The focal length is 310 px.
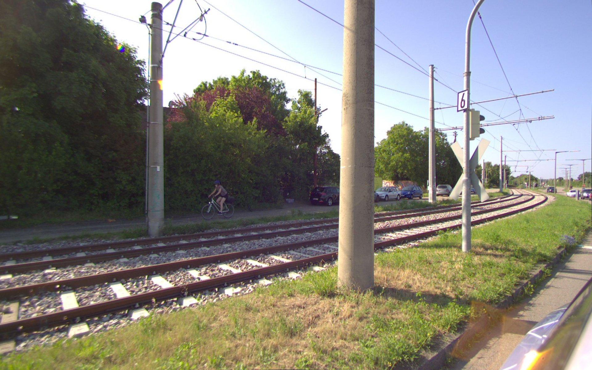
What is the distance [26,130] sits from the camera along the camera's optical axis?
38.4ft

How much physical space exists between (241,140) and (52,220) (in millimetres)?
9398

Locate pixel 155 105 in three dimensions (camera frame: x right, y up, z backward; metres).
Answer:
(-4.42, 2.35, -9.89)

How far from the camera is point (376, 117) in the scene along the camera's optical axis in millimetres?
3997

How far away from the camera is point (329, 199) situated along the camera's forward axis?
23.1 m

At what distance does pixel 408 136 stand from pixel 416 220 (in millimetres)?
47532

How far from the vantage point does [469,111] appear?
6285 mm

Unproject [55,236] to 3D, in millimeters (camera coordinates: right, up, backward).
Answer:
(-7291, -1638, -9421)

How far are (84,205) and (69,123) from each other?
13.2 ft

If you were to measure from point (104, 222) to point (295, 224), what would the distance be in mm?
8909

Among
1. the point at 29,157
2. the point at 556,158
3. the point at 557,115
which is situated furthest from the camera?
the point at 556,158

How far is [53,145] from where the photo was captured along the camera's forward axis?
12.9m

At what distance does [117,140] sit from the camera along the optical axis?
594 inches

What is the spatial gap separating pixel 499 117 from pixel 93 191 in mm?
26999

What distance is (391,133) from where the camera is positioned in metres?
57.8

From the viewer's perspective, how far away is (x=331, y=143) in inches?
1184

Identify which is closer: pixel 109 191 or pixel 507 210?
pixel 109 191

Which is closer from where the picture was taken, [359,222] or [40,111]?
[359,222]

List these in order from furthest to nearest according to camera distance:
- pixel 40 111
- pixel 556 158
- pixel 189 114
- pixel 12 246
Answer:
pixel 556 158
pixel 189 114
pixel 40 111
pixel 12 246

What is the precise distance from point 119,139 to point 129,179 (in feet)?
6.64

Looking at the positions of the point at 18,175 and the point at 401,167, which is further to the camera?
the point at 401,167

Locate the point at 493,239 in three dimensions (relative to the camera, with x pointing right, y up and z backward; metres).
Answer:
(4.84, -1.35, -7.36)

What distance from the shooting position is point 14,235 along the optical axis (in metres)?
10.0
